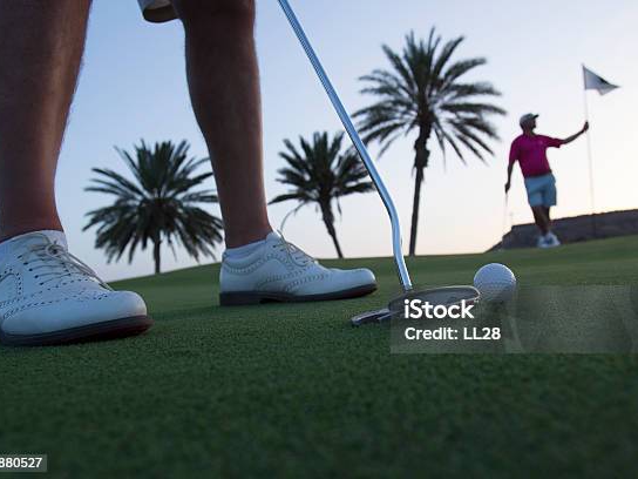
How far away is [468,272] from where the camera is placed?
5.80 meters

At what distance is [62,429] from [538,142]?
37.2 feet

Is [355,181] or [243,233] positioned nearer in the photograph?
[243,233]

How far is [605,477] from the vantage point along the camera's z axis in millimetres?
455

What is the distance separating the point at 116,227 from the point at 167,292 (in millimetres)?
17348

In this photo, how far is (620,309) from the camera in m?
1.28

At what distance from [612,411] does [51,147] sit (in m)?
1.52

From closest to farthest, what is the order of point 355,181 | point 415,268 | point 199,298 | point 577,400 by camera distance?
1. point 577,400
2. point 199,298
3. point 415,268
4. point 355,181

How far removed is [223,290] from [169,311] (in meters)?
0.34

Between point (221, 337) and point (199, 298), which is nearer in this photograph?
point (221, 337)

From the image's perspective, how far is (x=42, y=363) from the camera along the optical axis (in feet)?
3.77

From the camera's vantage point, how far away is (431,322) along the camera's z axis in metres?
1.22

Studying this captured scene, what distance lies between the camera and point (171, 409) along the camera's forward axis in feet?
2.35

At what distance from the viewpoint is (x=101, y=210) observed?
22048mm

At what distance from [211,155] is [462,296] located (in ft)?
4.39

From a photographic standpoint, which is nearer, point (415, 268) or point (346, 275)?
point (346, 275)

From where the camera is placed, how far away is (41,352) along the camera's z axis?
1305 mm

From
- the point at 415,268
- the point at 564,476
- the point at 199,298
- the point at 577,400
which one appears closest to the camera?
the point at 564,476

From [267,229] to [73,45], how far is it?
3.29 feet

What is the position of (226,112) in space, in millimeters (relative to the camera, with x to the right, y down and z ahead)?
(-361, -500, 2368)

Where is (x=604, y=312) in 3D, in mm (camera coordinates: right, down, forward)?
(586, 150, 1229)

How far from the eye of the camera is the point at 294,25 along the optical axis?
7.31 ft

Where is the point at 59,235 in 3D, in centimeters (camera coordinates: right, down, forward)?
(-70, -1, 163)
